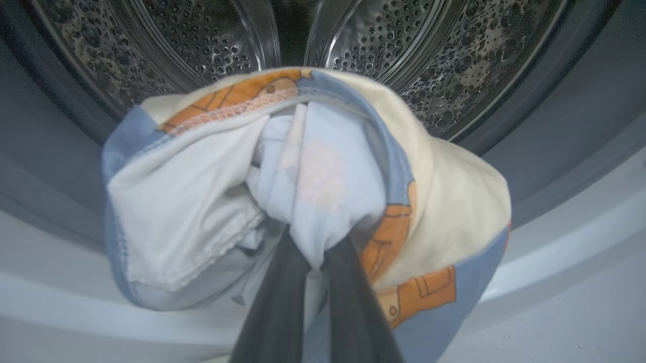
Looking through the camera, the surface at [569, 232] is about 16.6 cm away.
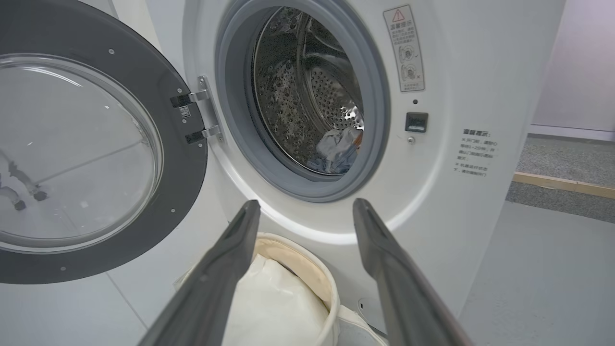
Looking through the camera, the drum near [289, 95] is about 66.1 cm away.
